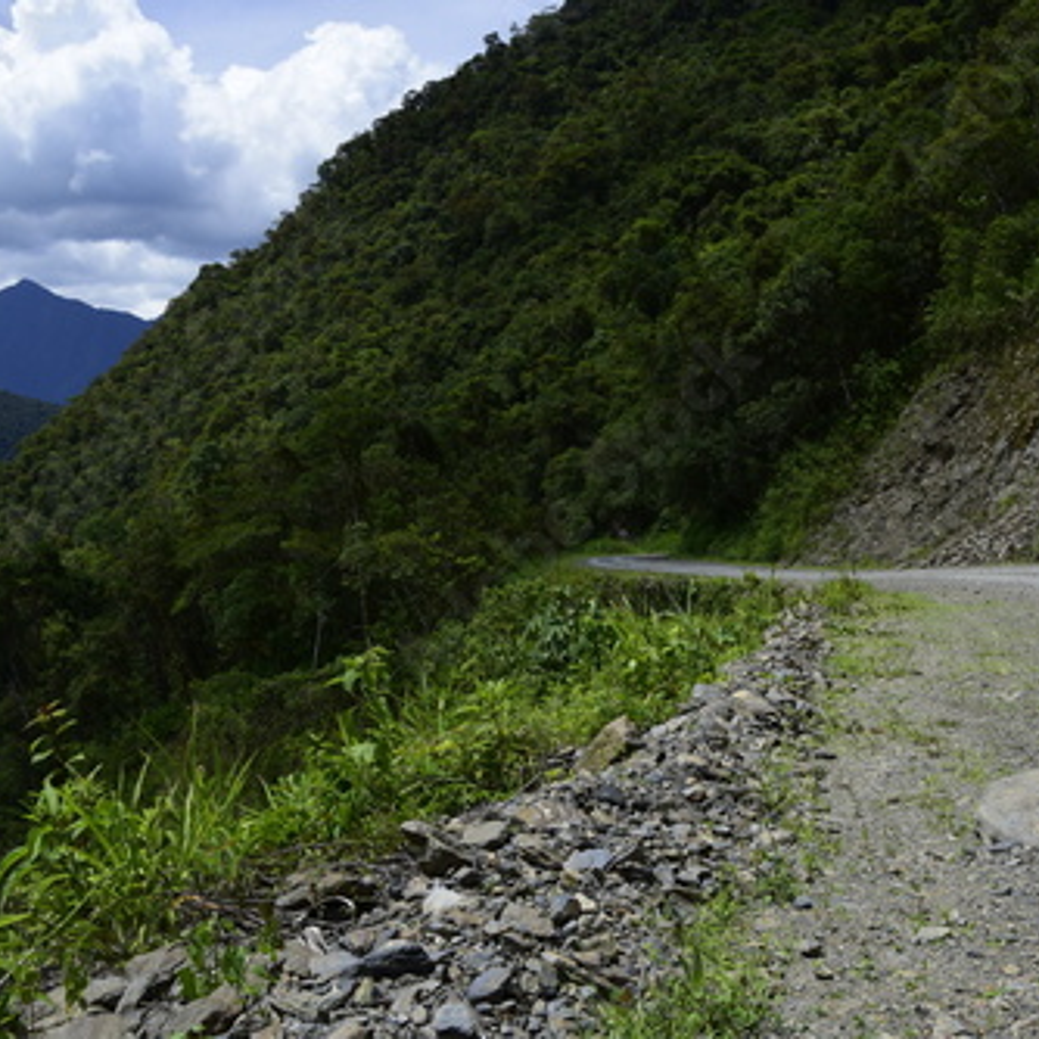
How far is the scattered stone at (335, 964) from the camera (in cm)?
303.6
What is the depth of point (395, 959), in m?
3.016
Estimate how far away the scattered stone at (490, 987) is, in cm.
284.8
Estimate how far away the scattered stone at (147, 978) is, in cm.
318.6
